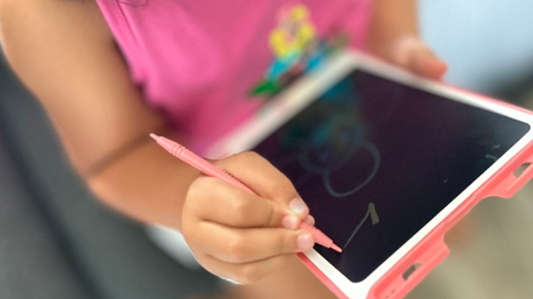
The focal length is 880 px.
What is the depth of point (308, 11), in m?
0.589
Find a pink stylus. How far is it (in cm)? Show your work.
Pixel: (231, 180)
Endpoints: (149, 135), (340, 250)
Size in the image = sqrt((340 - 149)^2 + (250 - 135)^2) = 223 px
Physical size ≈ 11.3 cm
Distance from the camera = focal length * physical size / size in the image = 880 * 11.3 / 223 = 44.6 cm
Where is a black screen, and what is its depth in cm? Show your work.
Pixel: (384, 163)
Endpoints: (298, 188), (528, 125)
Size in the image = sqrt((528 - 298)^2 + (188 - 125)^2) = 238 px
Physical size ≈ 13.5 cm
Distance from the camera = focal length * physical size / size in the image = 880 * 13.5 / 238 = 49.9 cm
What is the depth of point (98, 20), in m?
0.471
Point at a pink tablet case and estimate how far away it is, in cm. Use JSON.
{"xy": [434, 239], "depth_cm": 45.7}
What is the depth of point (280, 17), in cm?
57.1
